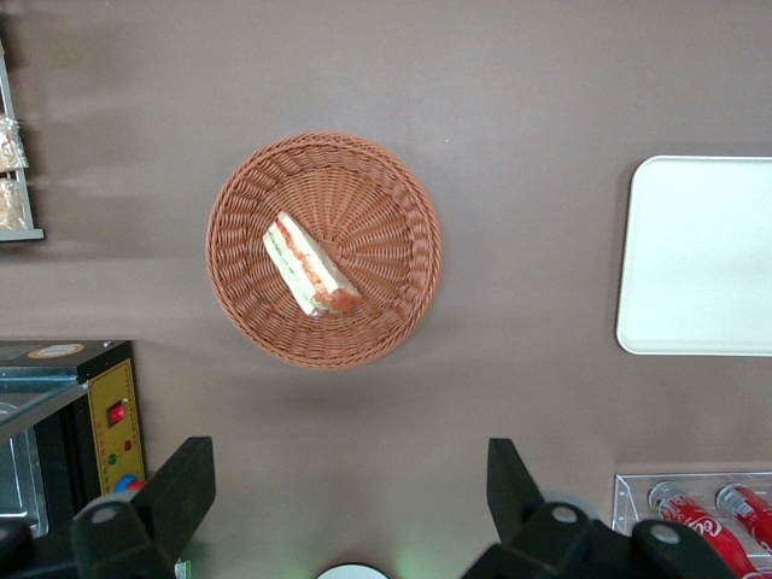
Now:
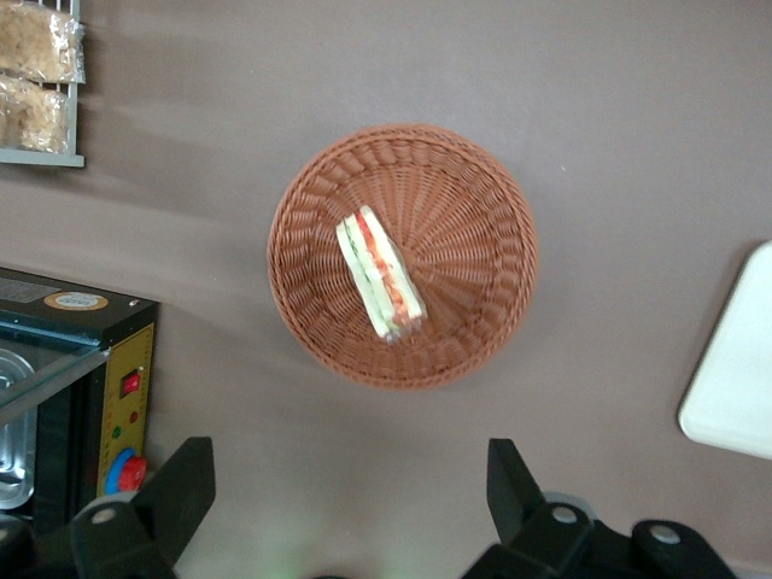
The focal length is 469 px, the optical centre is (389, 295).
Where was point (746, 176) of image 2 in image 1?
[607, 108]
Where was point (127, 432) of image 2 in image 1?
[123, 459]
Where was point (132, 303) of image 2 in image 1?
[105, 344]
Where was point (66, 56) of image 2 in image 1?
[7, 148]
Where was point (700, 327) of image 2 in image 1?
[610, 250]
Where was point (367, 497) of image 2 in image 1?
[356, 478]
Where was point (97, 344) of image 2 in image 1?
[74, 378]
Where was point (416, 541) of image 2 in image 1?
[412, 510]
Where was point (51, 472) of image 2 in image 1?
[59, 503]
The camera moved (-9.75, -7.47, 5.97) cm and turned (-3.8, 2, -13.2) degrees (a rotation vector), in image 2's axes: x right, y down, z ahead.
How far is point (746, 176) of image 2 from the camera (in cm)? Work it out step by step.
Match in image 1: (607, 108)
Lens distortion: small
Corrected for the turn = (607, 108) rotated by (3.8, -2, 13.2) degrees = (633, 129)
Disparity in x = 633 - 746 = -113 px
Pixels from centre = 633 - 389 = 244 px
Depth = (focal length × move right - pixels from centre × move ahead) / disparity = (469 × (-9.75) - 244 × 5.97) / (-113) = (-4572.75 - 1456.68) / (-113) = -6029.43 / (-113) = 53.4 cm
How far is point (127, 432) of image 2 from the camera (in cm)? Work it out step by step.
Match in image 1: (123, 459)
Lens distortion: small
Corrected for the turn = (123, 459) rotated by (3.8, -2, 13.2) degrees = (78, 362)
Disparity in y = 362 - 432 = -70 px
Pixels from centre = 362 - 295 = 67 px
Depth = (focal length × move down - pixels from centre × move ahead) / disparity = (469 × (-7.47) - 67 × 5.97) / (-70) = (-3503.43 - 399.99) / (-70) = -3903.42 / (-70) = 55.8 cm
